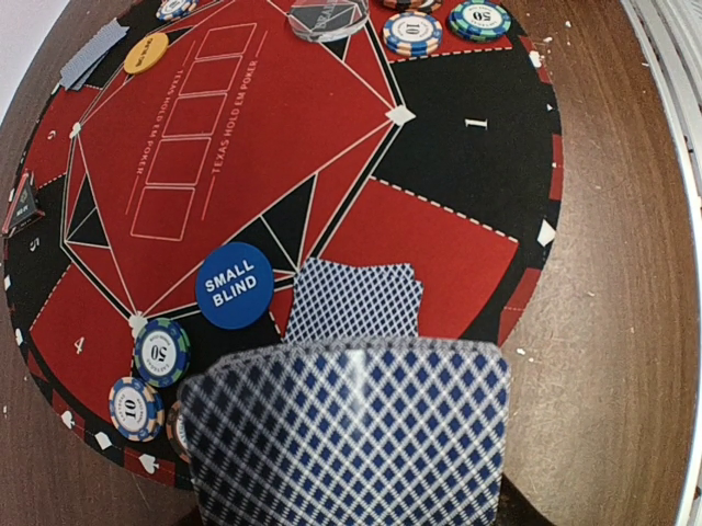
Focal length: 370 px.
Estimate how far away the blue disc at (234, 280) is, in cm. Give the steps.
Physical size ≈ 4.8 cm
Edge pixels: (234, 242), (234, 329)
Size in the image = 329 − 242 = 87 px
Depth = focal length × physical size ÷ size in the image = 370 × 4.8 ÷ 87 = 20.4 cm
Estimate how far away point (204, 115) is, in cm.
22.6
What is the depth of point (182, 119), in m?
0.228
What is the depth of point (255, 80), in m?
0.226
